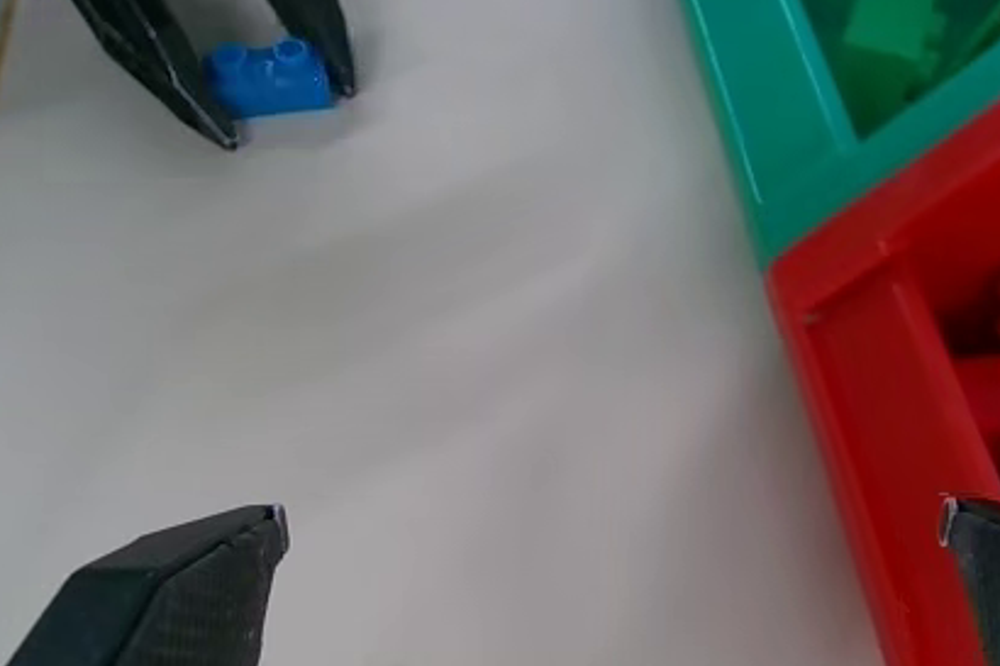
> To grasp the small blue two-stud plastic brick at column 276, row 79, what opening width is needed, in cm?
Around 1.6cm across.
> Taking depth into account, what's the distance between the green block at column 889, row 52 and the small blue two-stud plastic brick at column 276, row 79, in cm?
About 15.2cm, straight-line.
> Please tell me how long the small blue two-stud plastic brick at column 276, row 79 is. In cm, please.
around 2.9cm
